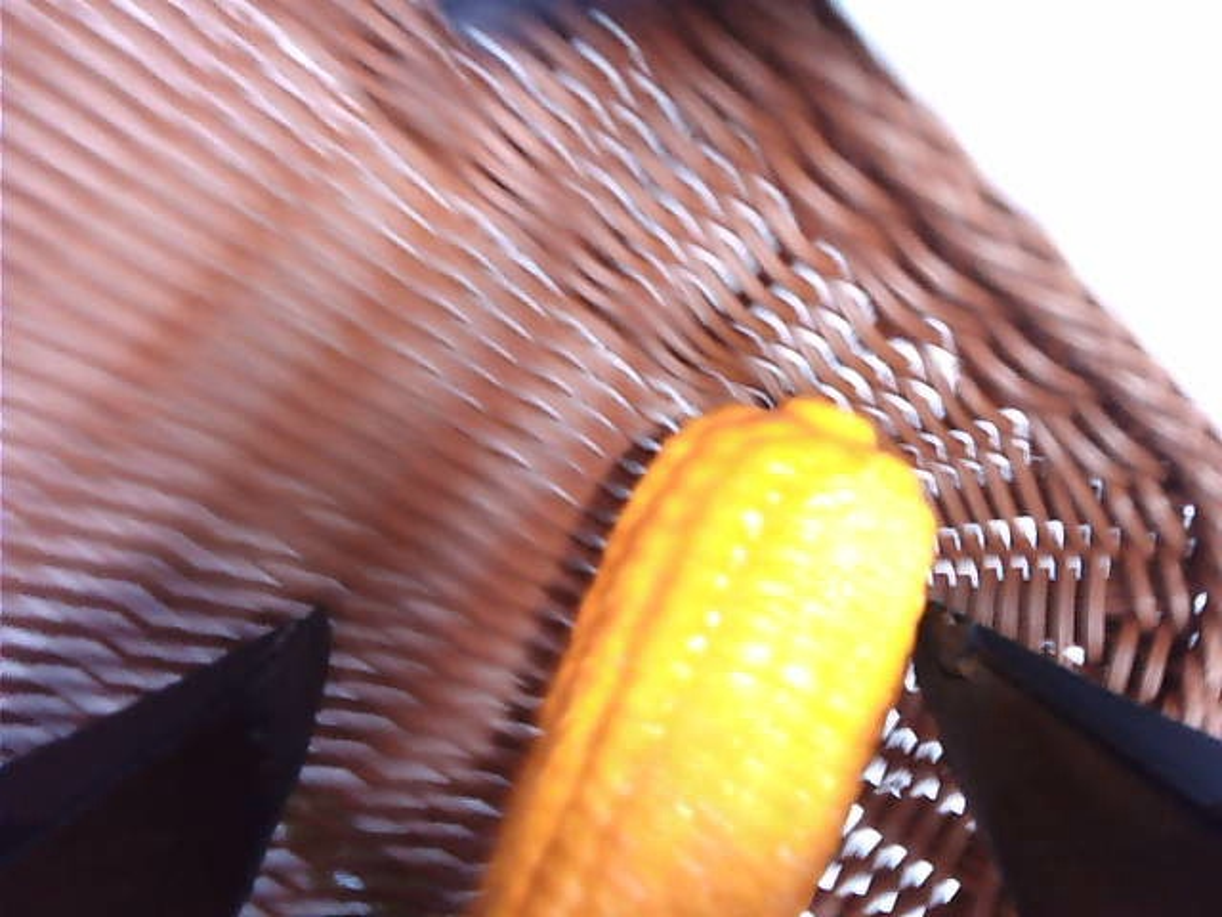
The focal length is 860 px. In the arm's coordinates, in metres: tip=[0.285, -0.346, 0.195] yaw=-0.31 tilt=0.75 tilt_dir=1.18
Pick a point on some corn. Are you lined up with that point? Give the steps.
Corn: pixel (736, 660)
Where the gripper would land if lowered straight down: (625, 635)
Error right in the image ~ 0.008 m
Error up in the image ~ -0.011 m
Image right, in the arm's axes = (cos(yaw), sin(yaw)) = (cos(-0.31), sin(-0.31)) = (0.952, -0.305)
Image up, in the arm's axes = (-sin(yaw), cos(yaw)) = (0.305, 0.952)
Move = error right * image right + error up * image up = 0.008 * (0.952, -0.305) + (-0.011) * (0.305, 0.952) = (0.004, -0.013) m
Goal = tip + move = (0.285, -0.346) + (0.004, -0.013) = (0.289, -0.359) m
Length of the move = sqrt(0.004**2 + (-0.013)**2) = 0.014 m
Lined up (within 0.02 m)? 0.014 < 0.02, so yes
